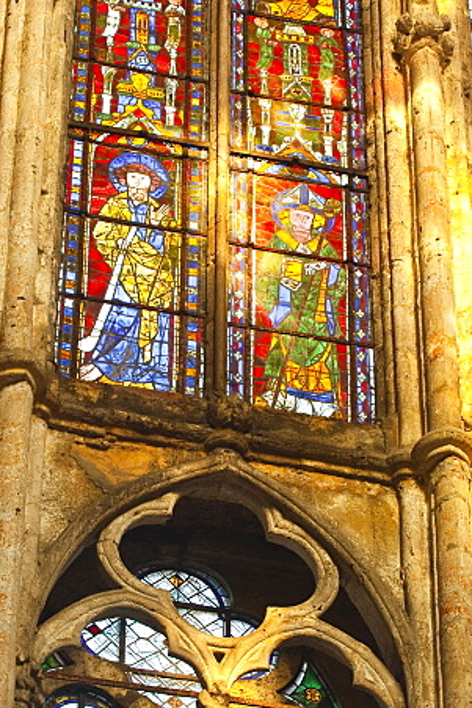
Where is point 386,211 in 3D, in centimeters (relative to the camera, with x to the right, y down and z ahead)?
(91, -87, 2025)

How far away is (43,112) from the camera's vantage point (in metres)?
19.6

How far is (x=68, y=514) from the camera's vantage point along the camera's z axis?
18246mm

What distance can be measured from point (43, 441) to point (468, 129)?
392 centimetres

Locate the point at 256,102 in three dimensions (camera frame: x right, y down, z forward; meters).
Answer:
(0.13, -1.57, 20.92)

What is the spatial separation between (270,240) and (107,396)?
190cm

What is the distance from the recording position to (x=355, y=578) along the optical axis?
18426mm

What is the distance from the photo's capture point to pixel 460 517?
18.5 metres

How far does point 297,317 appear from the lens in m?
20.0

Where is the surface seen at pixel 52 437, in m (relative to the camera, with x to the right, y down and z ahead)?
(-1.02, 0.46, 18.56)

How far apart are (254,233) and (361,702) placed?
3.18m

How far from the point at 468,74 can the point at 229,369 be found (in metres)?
2.86

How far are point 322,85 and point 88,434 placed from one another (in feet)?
11.6

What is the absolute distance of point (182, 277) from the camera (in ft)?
65.4

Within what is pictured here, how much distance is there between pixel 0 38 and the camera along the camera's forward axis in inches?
787

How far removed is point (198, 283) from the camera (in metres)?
19.9

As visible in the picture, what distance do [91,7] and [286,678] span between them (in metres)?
4.78

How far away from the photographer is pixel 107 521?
1825 cm
